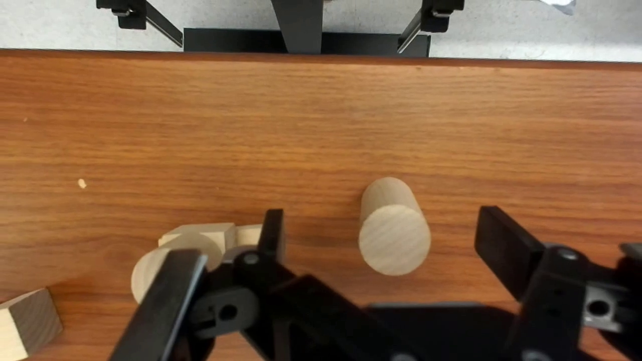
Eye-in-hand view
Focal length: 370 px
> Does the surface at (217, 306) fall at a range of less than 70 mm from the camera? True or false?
false
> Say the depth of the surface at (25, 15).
Depth: 1015 mm.
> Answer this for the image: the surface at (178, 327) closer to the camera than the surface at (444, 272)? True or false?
true
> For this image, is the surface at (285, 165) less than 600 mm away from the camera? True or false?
true
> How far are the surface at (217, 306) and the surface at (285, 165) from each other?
126 mm
